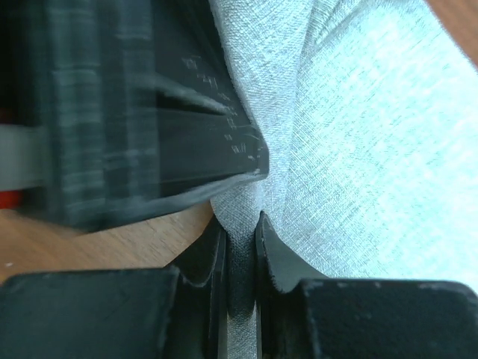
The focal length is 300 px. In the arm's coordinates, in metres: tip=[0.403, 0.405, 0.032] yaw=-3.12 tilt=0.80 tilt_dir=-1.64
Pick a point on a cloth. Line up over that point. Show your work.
Cloth: pixel (359, 90)
Going straight down, the gripper lands at: (242, 219)
Offset right in the image: about 0.059 m
Offset up in the image: about 0.065 m
Image right, in the arm's axes = (cos(yaw), sin(yaw)) = (cos(-3.12), sin(-3.12)) = (-1.000, -0.022)
Image up, in the arm's axes = (-sin(yaw), cos(yaw)) = (0.022, -1.000)
Move = offset right * image right + offset up * image up = 0.059 * (-1.000, -0.022) + 0.065 * (0.022, -1.000) = (-0.058, -0.066) m
Goal = tip + move = (0.403, 0.405) + (-0.058, -0.066) = (0.345, 0.339) m
Length of the move = sqrt((-0.058)^2 + (-0.066)^2) = 0.088 m
Lined up to begin with (within 0.02 m)? 0.088 >= 0.02, so no
